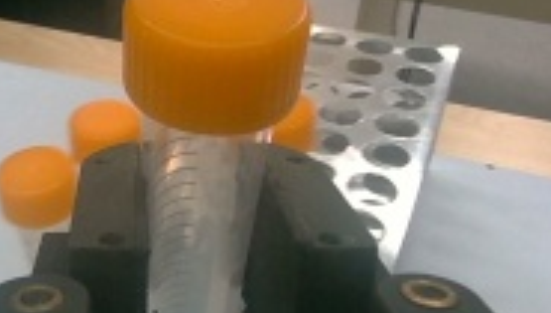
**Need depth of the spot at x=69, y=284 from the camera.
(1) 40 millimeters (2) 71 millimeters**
(2) 71 millimeters

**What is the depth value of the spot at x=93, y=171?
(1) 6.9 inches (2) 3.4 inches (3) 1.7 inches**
(2) 3.4 inches

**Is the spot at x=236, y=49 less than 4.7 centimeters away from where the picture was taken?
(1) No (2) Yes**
(1) No

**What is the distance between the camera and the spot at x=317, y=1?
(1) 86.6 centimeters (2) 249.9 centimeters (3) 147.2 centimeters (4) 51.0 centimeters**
(2) 249.9 centimeters

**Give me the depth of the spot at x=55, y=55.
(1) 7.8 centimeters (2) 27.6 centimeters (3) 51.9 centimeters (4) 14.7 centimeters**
(3) 51.9 centimeters

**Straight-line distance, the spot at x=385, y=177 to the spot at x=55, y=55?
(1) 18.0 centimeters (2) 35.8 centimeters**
(2) 35.8 centimeters

